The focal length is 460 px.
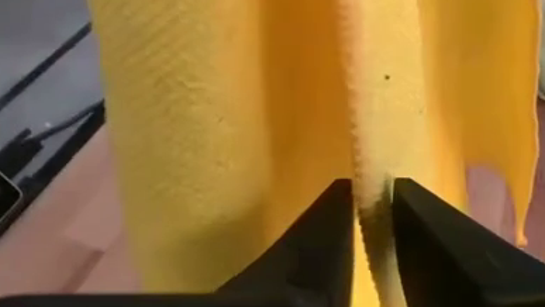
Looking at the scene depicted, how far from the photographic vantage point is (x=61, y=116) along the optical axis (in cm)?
188.0

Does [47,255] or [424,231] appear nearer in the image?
[424,231]

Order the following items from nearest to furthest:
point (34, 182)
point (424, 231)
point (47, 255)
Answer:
1. point (424, 231)
2. point (47, 255)
3. point (34, 182)

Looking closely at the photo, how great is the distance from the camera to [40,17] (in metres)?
2.462

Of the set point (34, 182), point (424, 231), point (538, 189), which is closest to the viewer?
point (424, 231)

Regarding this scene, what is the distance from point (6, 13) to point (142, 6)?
9.635 feet

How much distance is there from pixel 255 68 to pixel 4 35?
2.720 meters

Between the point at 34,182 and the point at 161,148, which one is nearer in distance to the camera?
the point at 161,148

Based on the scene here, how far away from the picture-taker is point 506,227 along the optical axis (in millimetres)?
293

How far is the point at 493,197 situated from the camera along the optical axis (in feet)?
1.010

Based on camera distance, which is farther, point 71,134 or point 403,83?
point 71,134

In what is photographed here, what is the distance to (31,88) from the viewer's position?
2059mm

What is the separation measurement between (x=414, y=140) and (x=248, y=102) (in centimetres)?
4.0

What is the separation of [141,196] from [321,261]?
0.054 meters

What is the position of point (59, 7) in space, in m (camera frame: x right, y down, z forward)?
(-1.110, -0.774, 2.501)

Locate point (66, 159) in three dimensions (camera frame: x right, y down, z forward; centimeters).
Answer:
(-17.9, 0.4, 42.9)

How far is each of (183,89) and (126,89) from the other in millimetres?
12

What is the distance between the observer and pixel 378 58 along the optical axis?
0.093 metres

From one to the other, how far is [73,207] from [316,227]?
352mm

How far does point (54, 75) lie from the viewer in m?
2.080

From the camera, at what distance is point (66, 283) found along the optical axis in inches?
13.55

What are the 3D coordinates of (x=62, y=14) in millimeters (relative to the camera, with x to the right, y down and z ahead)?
(-1065, -717, 2435)

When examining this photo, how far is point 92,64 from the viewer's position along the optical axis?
207.4 centimetres
